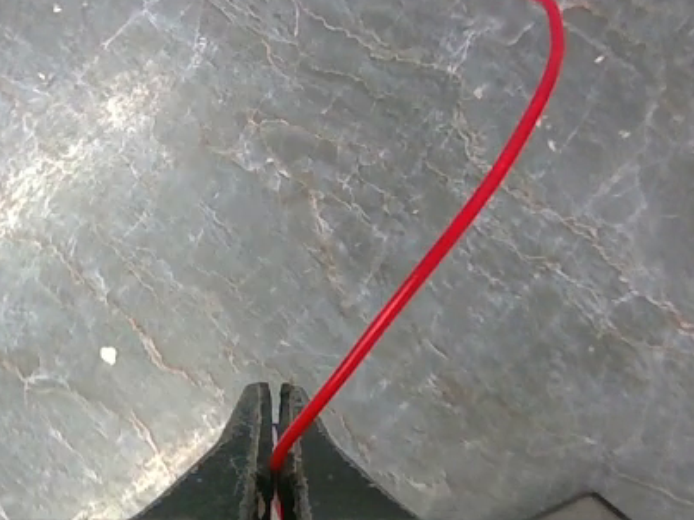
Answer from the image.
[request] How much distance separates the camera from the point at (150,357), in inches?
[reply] 10.5 inches.
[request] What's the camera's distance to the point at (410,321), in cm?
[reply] 27.4 centimeters.
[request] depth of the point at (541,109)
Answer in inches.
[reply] 10.7 inches.
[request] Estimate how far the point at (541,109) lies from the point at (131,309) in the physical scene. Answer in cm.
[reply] 17.9 centimeters.
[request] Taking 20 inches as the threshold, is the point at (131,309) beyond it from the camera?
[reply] No.
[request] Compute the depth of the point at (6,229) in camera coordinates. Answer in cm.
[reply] 26.0 centimeters.
